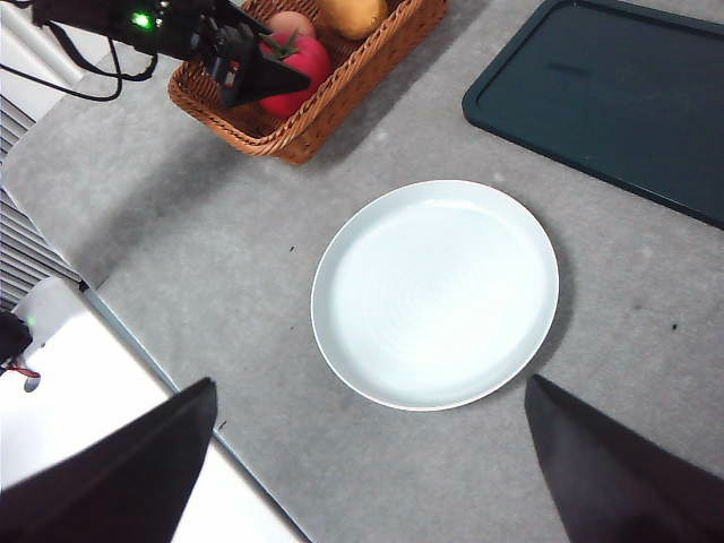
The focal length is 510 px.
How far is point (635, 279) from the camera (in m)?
0.35
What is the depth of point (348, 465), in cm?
35.7
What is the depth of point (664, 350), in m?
0.32
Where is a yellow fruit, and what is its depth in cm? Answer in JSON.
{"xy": [355, 19], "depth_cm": 49.8}
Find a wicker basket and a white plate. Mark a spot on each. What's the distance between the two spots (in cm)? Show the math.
Wicker basket: pixel (365, 61), depth ~ 44.6 cm
White plate: pixel (436, 287), depth ~ 39.0 cm
Gap across the image ~ 20.3 cm
Depth gap = 44.6 - 39.0 = 5.6 cm
Total distance = sqrt(gap across the image**2 + depth gap**2) = sqrt(20.3**2 + 5.6**2) = 21.1 cm
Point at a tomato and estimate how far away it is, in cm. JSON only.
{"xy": [308, 57], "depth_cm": 47.5}
